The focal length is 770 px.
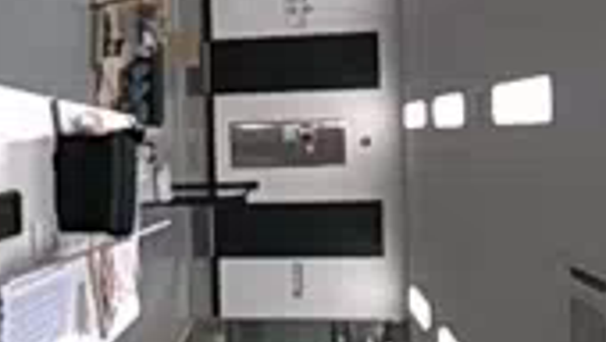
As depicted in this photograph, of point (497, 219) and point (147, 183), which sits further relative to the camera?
point (497, 219)

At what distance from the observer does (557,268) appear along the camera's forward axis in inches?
194.26

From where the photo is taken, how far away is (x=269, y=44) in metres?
9.46

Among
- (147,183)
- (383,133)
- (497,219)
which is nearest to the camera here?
(147,183)

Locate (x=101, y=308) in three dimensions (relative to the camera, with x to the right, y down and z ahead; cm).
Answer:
(-48.4, 33.1, 180.7)

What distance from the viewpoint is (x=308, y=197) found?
376.32 inches

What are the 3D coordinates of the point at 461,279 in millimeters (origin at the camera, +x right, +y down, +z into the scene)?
(1371, 973, 7301)

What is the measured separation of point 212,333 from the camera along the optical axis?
9.53 metres

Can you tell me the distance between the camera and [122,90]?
5.21 m

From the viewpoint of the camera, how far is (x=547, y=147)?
5.06 metres

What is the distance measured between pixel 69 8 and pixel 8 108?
9.686 feet

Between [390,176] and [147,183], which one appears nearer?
[147,183]

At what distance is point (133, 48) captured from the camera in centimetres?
556.5

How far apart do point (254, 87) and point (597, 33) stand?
563.7 centimetres

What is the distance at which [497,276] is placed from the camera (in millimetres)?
6199

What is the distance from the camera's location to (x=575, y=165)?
459.1 cm

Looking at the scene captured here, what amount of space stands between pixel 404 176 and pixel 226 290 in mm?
2559

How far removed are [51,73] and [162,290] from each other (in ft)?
13.24

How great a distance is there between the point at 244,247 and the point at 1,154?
841.3 cm

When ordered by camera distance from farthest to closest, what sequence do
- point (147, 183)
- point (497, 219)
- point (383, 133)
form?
1. point (383, 133)
2. point (497, 219)
3. point (147, 183)

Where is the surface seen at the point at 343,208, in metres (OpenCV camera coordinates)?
(0.448, 0.450, 9.580)

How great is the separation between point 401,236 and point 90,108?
8.08 metres
